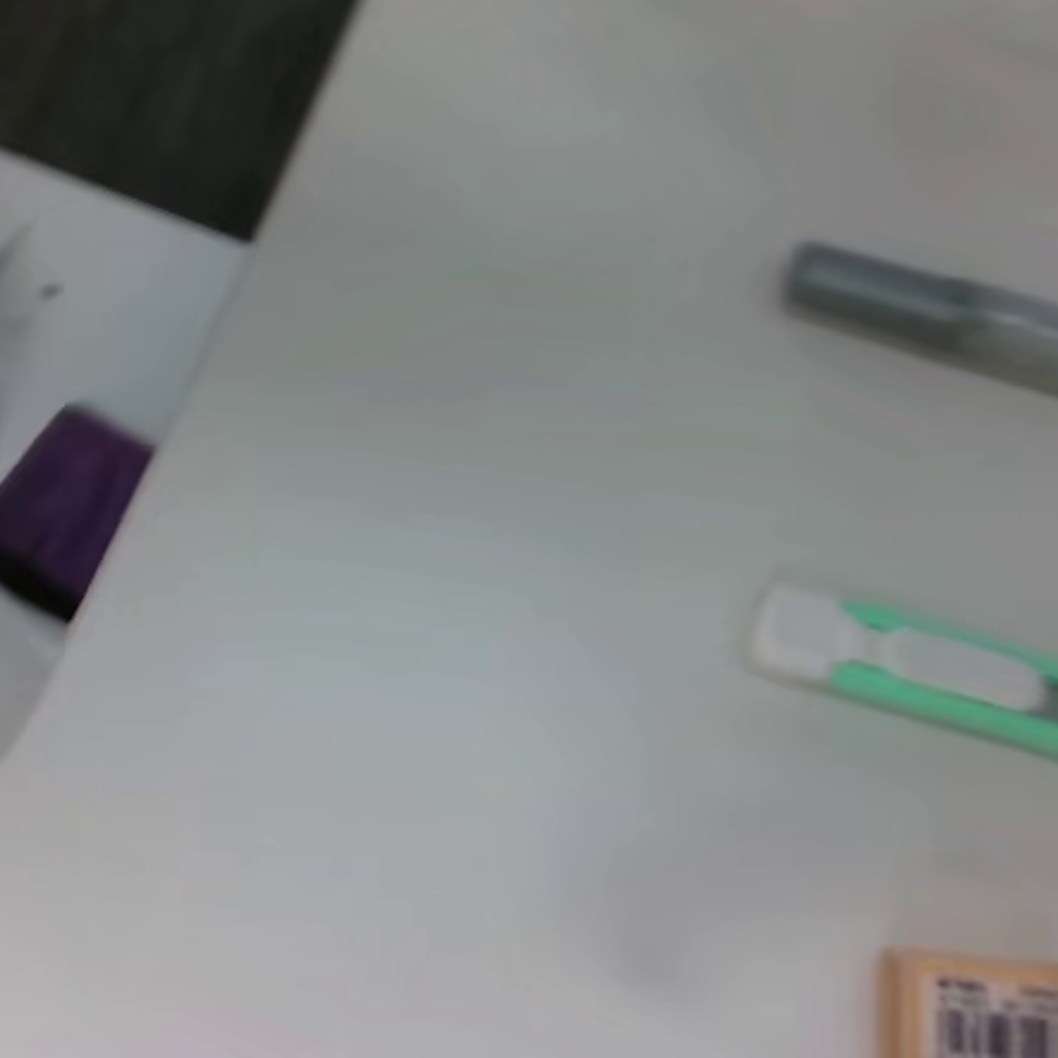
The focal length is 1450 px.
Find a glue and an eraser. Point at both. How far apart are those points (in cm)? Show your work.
Glue: at (1025, 345), depth: about 27.0 cm
Eraser: at (989, 1011), depth: about 23.8 cm
Gap in the image plane: about 11.3 cm
Depth gap = 27.0 - 23.8 = 3.2 cm
Total distance = sqrt(gap in the image plane^2 + depth gap^2) = sqrt(11.3^2 + 3.2^2) = 11.7 cm
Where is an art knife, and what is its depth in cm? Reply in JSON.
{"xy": [1013, 680], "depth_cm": 25.6}
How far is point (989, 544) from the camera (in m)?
0.267
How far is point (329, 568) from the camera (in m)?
0.254
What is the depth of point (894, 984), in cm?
24.1
